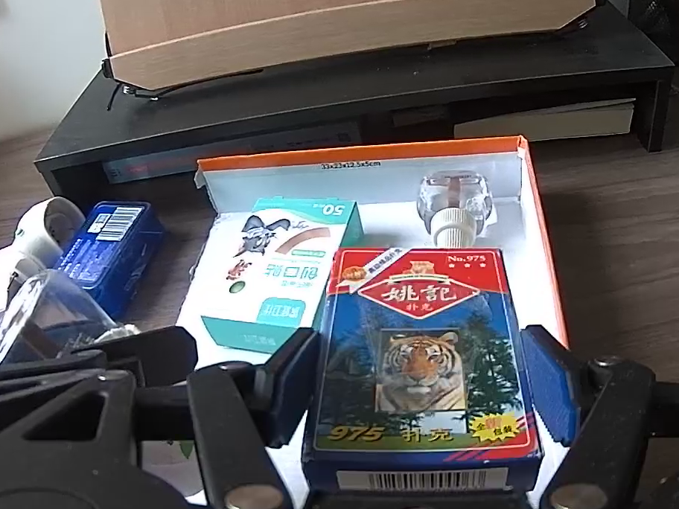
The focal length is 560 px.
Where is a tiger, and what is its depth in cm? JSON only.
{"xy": [419, 367], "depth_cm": 13.2}
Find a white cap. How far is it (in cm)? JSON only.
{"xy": [452, 229], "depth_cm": 33.1}
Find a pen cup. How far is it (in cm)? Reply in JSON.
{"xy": [667, 7], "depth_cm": 48.1}
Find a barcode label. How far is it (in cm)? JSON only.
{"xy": [386, 481], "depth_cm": 10.9}
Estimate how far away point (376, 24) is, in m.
0.392
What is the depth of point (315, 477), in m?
0.108
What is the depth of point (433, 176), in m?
0.372
